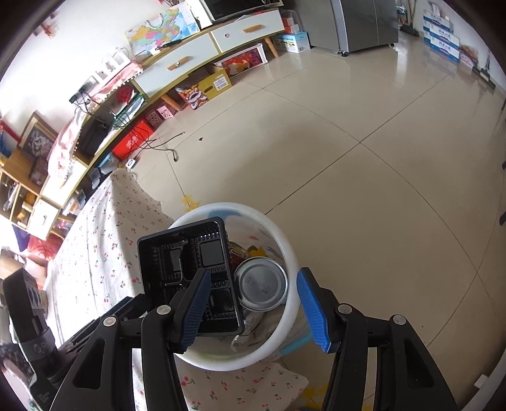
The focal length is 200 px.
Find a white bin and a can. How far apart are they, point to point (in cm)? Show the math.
White bin: pixel (285, 240), depth ≈ 18.4 cm
Can: pixel (262, 284), depth ≈ 17.3 cm
Offset in the image plane ≈ 4.6 cm
Depth offset = 18.4 - 17.3 = 1.1 cm
Total distance = sqrt(offset in the image plane^2 + depth offset^2) = sqrt(4.6^2 + 1.1^2) = 4.7 cm
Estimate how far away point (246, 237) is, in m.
0.285
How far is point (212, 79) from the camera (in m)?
0.826
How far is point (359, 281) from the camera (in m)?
0.407
